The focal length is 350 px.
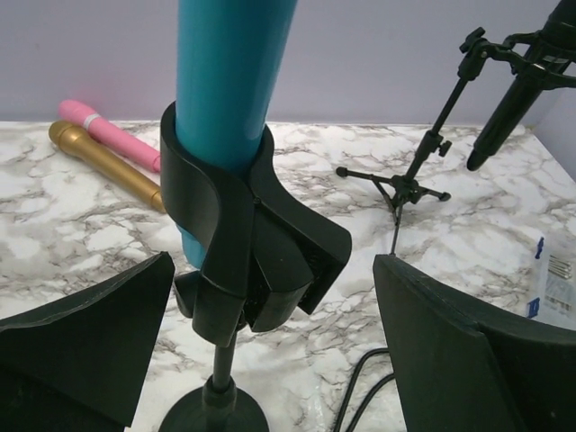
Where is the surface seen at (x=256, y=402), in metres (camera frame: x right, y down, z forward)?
(-0.036, 0.192, 0.368)

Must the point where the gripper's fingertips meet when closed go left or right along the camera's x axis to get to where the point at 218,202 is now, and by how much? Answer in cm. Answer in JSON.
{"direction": "left", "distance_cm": 1.8}

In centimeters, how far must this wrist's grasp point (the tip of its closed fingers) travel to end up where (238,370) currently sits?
29.4

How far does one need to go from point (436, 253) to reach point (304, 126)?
13.24 inches

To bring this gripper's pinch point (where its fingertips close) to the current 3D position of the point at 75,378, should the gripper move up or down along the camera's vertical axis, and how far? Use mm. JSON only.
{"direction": "down", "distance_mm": 17}

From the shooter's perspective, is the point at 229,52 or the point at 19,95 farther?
the point at 19,95

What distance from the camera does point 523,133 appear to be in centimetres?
76.9

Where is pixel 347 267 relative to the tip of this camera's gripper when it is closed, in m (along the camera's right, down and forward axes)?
(0.087, 0.048, 0.348)

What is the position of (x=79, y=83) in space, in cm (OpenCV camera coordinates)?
(-34.3, -22.3, 56.7)

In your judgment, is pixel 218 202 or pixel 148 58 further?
pixel 148 58

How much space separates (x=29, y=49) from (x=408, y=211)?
63.0cm

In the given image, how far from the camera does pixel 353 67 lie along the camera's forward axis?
62.1 cm

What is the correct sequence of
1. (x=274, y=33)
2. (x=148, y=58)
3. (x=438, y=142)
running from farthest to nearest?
(x=148, y=58)
(x=438, y=142)
(x=274, y=33)

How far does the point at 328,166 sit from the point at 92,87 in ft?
1.37

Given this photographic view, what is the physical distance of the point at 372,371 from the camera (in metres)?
0.41

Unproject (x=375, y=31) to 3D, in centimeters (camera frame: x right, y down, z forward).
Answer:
(14.0, -31.0, 57.5)

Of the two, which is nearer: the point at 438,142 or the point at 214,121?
the point at 214,121

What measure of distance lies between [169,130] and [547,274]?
0.58 meters

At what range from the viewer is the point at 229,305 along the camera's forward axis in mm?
102

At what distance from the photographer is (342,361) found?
416 millimetres

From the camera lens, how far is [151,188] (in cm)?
50.3

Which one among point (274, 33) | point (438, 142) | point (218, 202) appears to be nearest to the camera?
point (274, 33)

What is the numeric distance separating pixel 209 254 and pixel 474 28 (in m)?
0.69

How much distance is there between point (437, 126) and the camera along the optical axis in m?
0.44

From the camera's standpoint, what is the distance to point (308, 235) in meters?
0.12

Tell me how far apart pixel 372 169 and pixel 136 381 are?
0.57 metres

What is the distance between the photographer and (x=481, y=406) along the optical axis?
0.230 ft
